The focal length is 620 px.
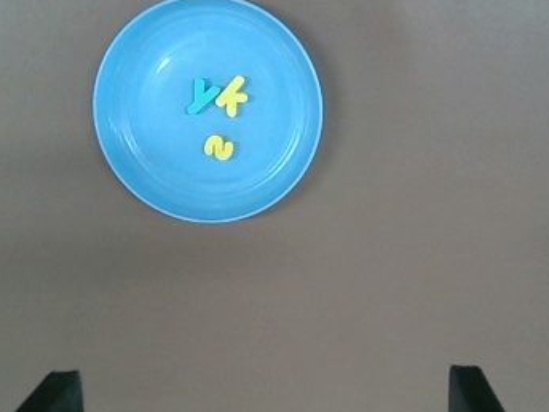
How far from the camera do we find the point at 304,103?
535mm

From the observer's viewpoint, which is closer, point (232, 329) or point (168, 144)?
point (168, 144)

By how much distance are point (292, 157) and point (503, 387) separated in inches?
12.01

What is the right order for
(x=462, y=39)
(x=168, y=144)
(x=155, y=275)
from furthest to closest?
(x=155, y=275) → (x=168, y=144) → (x=462, y=39)

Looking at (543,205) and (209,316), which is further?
(209,316)

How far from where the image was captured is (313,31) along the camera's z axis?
0.529m

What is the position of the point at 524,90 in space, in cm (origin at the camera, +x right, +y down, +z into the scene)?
(22.2, -10.3, 53.0)

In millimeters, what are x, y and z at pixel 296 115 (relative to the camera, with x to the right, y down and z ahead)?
(19, -80, 540)

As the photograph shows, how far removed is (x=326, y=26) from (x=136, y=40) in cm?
16.4

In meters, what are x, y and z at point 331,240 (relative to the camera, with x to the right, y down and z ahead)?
(0.053, 0.030, 0.577)

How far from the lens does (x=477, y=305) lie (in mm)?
584

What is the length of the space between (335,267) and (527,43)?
265 mm

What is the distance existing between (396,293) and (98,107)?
318 mm

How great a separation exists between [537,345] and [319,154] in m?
0.279

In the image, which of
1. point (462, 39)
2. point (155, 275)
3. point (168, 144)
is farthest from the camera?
point (155, 275)

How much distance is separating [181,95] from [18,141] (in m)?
0.158

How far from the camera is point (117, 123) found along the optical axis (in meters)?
0.547

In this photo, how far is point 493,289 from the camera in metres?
0.579

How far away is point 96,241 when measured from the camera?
0.592 meters

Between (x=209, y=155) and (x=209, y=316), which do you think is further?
(x=209, y=316)

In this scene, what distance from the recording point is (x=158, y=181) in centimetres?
56.2

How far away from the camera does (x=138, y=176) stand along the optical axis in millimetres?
558

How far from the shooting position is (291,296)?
0.593 meters
